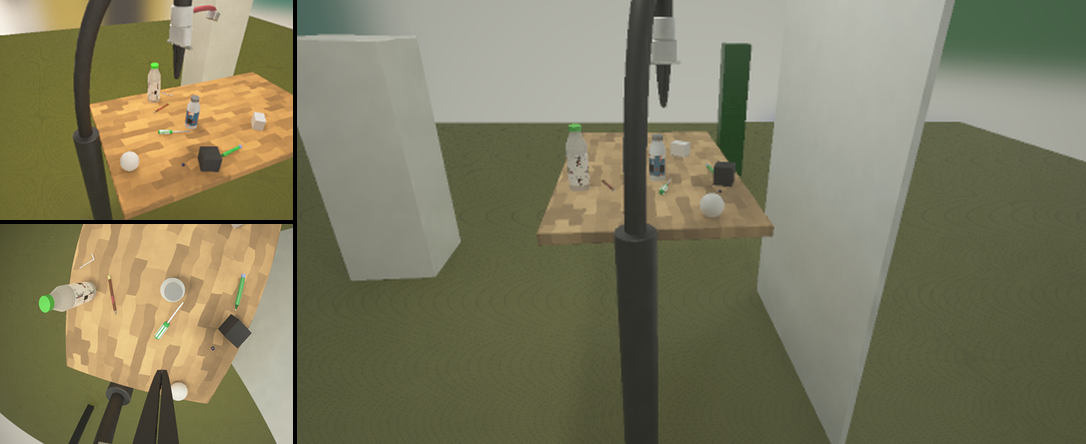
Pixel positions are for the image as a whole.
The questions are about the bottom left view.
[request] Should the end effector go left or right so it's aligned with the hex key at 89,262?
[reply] left
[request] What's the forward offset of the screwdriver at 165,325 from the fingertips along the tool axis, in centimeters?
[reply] 20.4 cm
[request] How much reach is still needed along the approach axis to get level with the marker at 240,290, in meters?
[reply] 0.212 m
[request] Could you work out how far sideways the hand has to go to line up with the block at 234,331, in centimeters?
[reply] 16.4 cm right
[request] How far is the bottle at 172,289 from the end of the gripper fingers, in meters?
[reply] 0.132 m
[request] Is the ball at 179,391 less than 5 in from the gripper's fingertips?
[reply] no
